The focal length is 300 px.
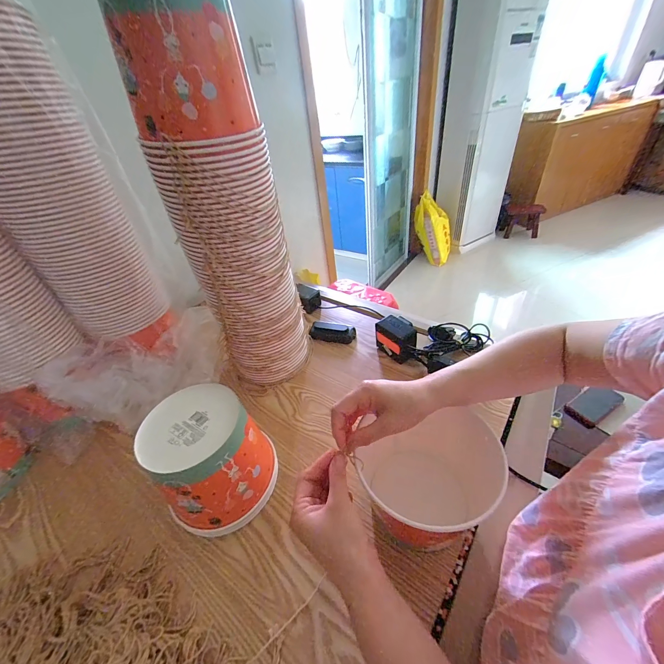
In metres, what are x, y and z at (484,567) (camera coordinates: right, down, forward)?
(0.185, 0.286, 0.364)

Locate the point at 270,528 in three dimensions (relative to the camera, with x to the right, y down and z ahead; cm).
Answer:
(-8.4, 26.8, 40.9)

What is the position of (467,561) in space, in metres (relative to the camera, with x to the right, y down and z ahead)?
(0.168, 0.285, 0.372)

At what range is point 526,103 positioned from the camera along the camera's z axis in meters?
2.069

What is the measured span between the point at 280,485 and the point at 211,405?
0.536ft

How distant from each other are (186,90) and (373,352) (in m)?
0.510

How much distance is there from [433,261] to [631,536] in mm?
2177

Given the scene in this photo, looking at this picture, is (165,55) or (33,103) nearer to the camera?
(165,55)

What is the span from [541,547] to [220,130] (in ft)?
1.890

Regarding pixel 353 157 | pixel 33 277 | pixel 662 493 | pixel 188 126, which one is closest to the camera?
pixel 662 493

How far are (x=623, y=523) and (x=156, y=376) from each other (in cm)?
66.9

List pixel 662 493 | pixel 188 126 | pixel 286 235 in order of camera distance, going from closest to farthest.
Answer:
pixel 662 493 < pixel 188 126 < pixel 286 235

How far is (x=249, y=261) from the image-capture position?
45.0 cm

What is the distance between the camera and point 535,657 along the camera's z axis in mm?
236

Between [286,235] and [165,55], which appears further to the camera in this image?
[286,235]

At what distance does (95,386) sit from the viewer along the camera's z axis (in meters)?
0.514

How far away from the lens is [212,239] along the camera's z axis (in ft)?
1.376

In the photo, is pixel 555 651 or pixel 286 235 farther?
pixel 286 235

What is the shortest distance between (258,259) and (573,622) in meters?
0.497

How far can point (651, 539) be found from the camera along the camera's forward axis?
0.700ft

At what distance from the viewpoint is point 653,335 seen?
10.75 inches

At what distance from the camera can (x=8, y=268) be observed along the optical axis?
0.449 meters

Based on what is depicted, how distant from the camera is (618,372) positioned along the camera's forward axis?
0.996ft
